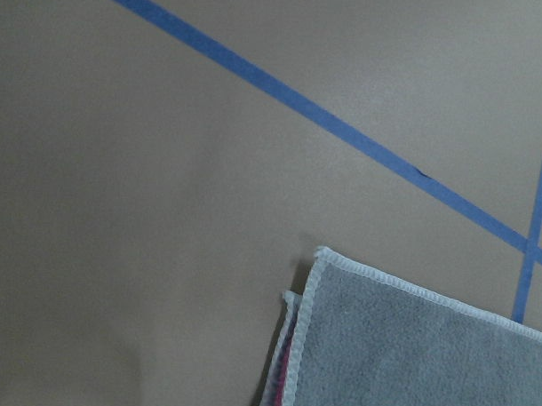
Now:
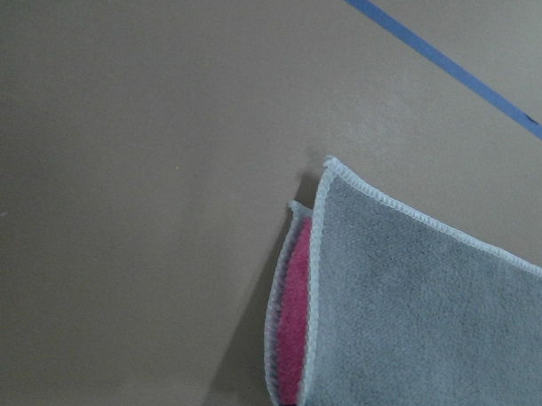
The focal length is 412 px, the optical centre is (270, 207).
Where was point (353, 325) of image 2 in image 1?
out of view
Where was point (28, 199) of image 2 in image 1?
out of view
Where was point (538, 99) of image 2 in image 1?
[433, 148]
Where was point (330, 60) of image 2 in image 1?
[154, 111]
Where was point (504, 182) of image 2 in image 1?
[380, 250]
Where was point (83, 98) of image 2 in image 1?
out of view
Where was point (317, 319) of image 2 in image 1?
out of view
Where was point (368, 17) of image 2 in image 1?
[212, 56]
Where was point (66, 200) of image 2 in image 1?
out of view
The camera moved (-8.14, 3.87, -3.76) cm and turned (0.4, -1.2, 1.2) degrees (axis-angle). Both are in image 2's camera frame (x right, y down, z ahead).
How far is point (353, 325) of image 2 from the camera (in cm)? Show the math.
Same point in image 1: out of view, so can't triangulate
Depth by eye ≈ 19.5 cm
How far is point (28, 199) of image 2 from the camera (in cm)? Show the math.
Same point in image 1: out of view, so can't triangulate
Depth by eye ≈ 16.2 cm
